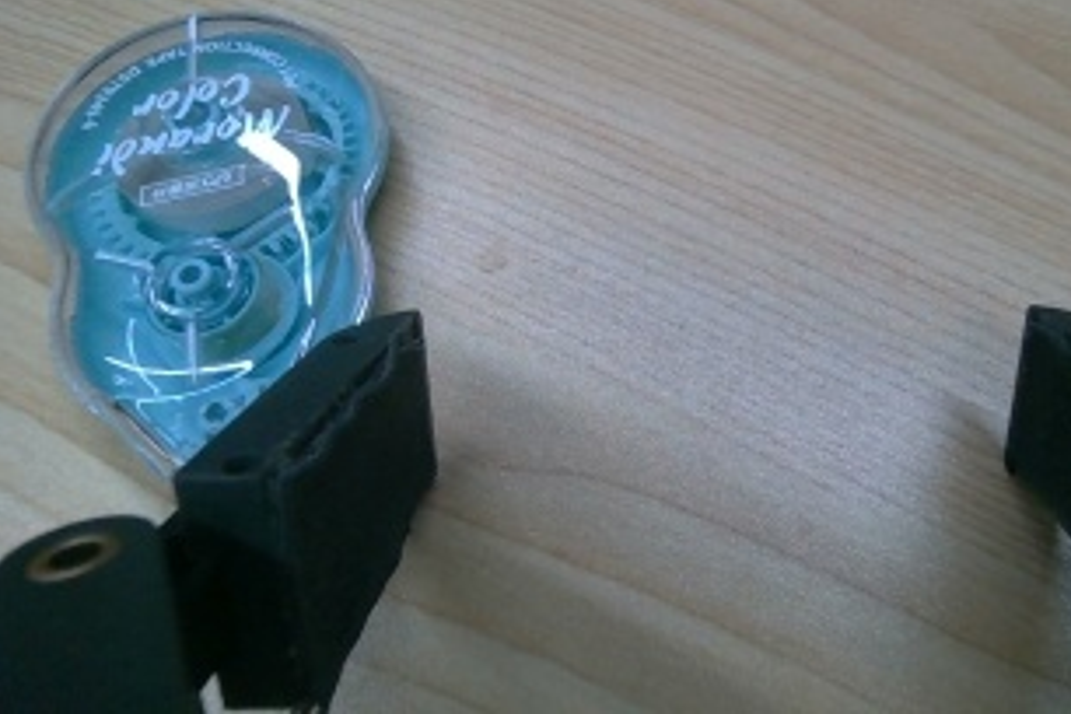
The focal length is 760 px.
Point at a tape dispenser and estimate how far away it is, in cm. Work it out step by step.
Location: (211, 232)
Edges: (53, 330), (363, 78)
Span in pixels = sqrt((363 - 53)^2 + (330 - 78)^2) = 400 px
Physical span: about 5.6 cm
Depth = focal length * physical span / span in pixels = 760 * 5.6 / 400 = 10.6 cm
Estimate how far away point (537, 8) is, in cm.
14.6
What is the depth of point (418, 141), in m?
0.130
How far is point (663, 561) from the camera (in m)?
0.097
